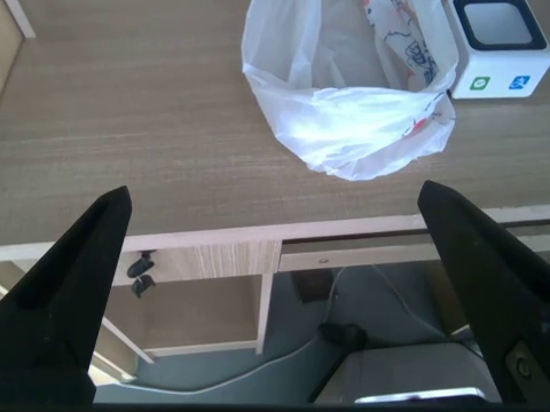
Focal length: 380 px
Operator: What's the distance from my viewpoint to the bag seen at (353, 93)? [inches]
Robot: The camera is 12.9in from the bag seen at (353, 93).
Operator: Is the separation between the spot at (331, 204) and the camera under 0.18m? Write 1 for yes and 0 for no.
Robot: 0
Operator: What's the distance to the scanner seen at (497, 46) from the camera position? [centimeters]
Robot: Roughly 43.9cm.
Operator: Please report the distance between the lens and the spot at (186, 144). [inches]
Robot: Approximately 15.9in.
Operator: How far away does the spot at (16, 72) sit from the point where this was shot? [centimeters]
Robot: About 45.2cm.
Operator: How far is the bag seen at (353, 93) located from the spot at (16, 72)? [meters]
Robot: Roughly 0.417m in a straight line.
